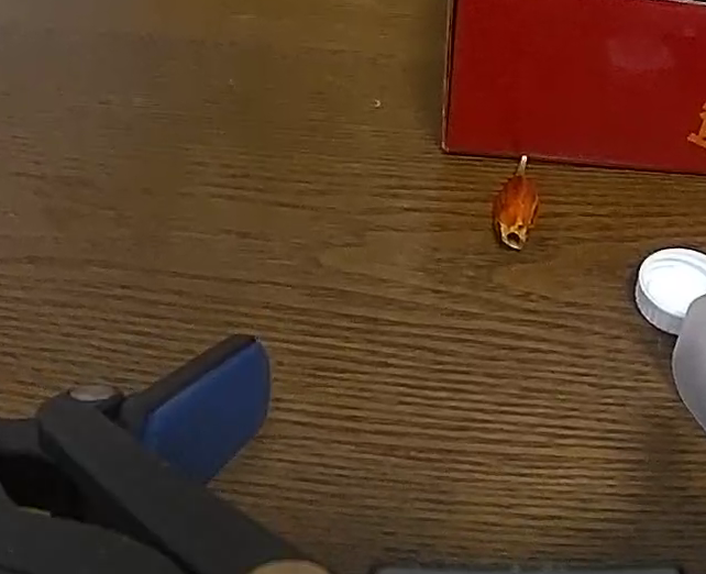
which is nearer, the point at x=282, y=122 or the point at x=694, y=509 the point at x=694, y=509
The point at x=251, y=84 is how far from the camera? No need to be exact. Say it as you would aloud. three hundred twenty-two millimetres
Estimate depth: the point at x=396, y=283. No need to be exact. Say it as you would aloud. two hundred forty-three millimetres
